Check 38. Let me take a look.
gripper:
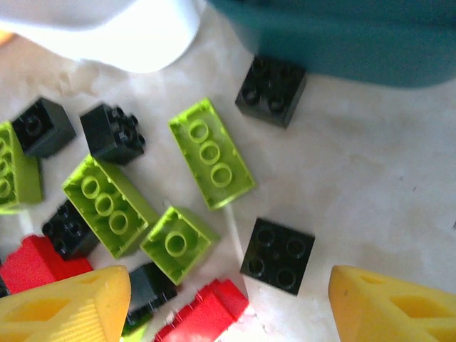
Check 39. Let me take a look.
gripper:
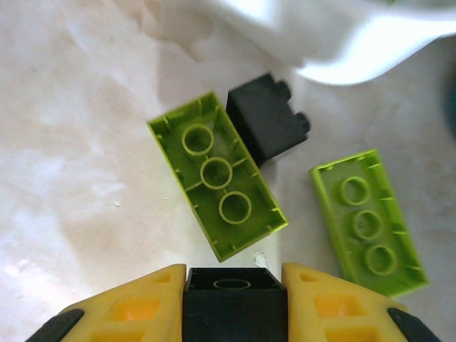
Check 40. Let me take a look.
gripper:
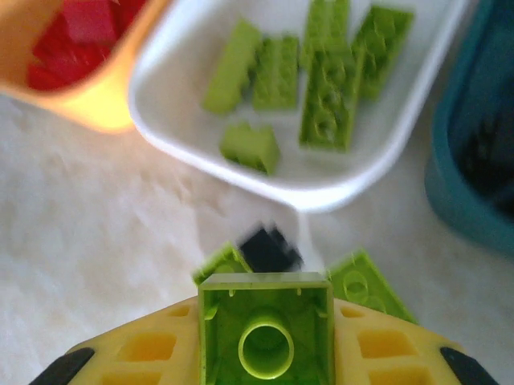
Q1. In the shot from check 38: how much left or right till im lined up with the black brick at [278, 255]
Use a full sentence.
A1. The sideways correction needed to align the end effector with the black brick at [278, 255] is 2.5 cm right.

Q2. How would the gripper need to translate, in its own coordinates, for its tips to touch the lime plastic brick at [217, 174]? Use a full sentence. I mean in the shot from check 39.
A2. The fingertips will meet the lime plastic brick at [217, 174] after a gripper-frame move of 0.5 cm left, 2.0 cm up and 3.9 cm forward.

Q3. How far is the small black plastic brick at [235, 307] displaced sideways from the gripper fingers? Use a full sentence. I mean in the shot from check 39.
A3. Laterally, the small black plastic brick at [235, 307] lies away from the gripper tips by 0.1 cm right.

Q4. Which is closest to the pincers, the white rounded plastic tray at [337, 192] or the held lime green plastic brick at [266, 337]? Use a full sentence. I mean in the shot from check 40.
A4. Measured against the white rounded plastic tray at [337, 192] and the held lime green plastic brick at [266, 337], the gripper tips sit closer to the held lime green plastic brick.

